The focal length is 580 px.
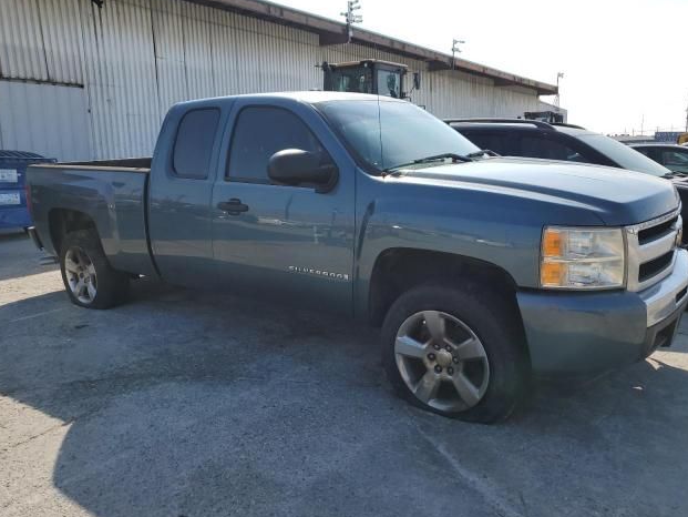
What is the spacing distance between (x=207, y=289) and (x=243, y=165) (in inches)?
41.6

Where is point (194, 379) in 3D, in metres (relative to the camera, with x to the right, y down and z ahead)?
(-1.00, 0.81, 3.89)

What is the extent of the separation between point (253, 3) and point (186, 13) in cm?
194

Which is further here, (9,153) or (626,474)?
(9,153)

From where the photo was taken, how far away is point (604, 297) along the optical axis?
284 centimetres

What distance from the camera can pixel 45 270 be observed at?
7664mm

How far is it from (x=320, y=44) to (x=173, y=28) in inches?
257

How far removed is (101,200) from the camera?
503cm

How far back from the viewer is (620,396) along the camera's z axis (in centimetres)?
363

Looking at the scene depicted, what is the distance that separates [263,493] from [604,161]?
4.68 meters

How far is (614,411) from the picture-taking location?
11.3 feet

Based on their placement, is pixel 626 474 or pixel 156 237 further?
pixel 156 237

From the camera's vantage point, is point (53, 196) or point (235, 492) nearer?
point (235, 492)

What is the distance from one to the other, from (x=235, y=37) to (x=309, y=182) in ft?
48.7

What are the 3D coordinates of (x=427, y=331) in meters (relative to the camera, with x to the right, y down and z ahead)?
(0.48, 0.42, 3.36)

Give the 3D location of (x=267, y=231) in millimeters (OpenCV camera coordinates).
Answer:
(-519, -185, 3930)

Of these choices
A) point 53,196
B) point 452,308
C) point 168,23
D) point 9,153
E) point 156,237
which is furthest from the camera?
point 168,23

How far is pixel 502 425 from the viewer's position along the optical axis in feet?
10.6

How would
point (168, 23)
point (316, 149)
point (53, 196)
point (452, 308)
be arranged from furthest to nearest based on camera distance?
point (168, 23)
point (53, 196)
point (316, 149)
point (452, 308)

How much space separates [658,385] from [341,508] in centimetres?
244

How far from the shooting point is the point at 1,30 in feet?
38.5

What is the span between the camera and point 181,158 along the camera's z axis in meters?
4.54

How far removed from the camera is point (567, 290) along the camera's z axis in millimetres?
2867
